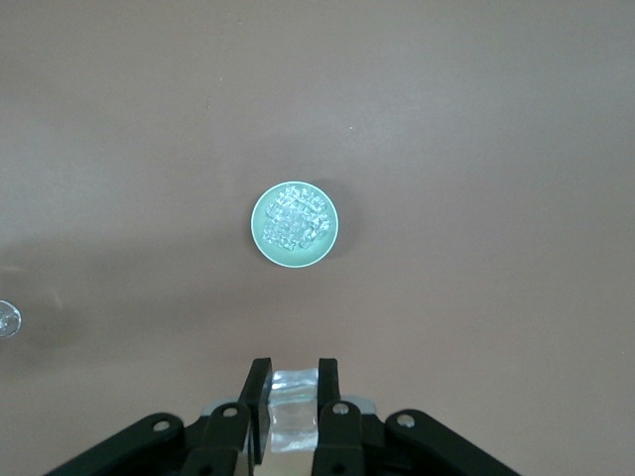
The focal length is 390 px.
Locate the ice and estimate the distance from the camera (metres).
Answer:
(296, 219), 0.618 metres

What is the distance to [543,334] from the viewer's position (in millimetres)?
678

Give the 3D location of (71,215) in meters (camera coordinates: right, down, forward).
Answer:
(-0.418, -0.040, 0.643)

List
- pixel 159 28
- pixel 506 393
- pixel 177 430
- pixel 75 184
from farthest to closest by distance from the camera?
pixel 506 393, pixel 75 184, pixel 159 28, pixel 177 430

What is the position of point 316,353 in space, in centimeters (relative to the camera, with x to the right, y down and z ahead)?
(-0.7, 20.3, 68.5)

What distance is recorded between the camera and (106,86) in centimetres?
60.6

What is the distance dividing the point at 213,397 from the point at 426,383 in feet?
1.28

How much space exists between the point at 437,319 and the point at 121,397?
592mm

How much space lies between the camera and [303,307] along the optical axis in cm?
67.0

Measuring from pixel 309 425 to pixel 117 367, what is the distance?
65.0 cm

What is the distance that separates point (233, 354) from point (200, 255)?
188 millimetres

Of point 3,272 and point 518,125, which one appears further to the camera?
point 3,272

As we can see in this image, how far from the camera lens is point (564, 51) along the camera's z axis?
595mm

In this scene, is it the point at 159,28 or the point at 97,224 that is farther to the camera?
the point at 97,224

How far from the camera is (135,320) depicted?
2.215 feet

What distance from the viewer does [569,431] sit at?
0.71 meters

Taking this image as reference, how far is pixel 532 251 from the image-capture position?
2.137 ft

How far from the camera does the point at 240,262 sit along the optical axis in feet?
2.15
